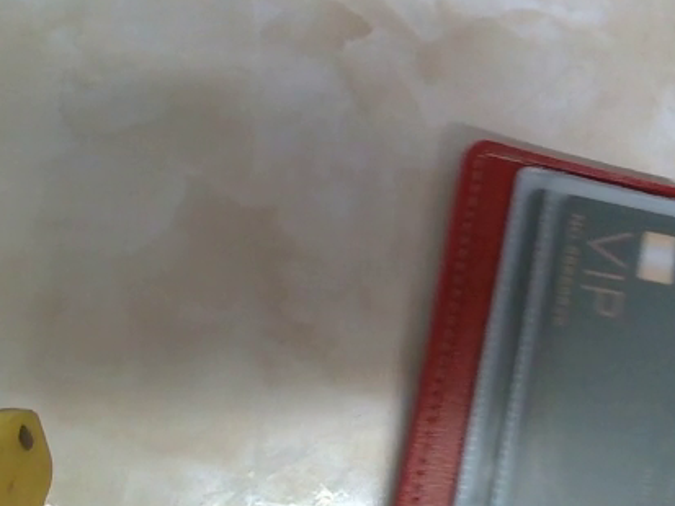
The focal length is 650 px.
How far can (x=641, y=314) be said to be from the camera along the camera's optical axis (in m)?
0.144

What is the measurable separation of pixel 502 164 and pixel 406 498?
0.079 meters

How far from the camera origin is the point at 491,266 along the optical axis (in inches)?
5.71

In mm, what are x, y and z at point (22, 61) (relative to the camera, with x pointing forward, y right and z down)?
(133, -65, -40)

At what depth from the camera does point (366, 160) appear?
0.472 ft

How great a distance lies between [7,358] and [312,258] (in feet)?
0.217

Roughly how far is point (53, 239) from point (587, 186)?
11.7 cm

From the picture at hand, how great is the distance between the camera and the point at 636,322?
0.144 meters

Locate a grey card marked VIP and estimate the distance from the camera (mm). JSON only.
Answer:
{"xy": [634, 403], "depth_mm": 145}

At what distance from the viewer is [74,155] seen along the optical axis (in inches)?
5.32

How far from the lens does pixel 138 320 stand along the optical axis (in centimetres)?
13.9

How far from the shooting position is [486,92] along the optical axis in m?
0.147

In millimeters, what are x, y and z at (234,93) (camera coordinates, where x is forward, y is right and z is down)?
(139, -22, -35)

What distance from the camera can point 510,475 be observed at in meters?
0.147

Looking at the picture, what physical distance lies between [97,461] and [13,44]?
3.48 inches
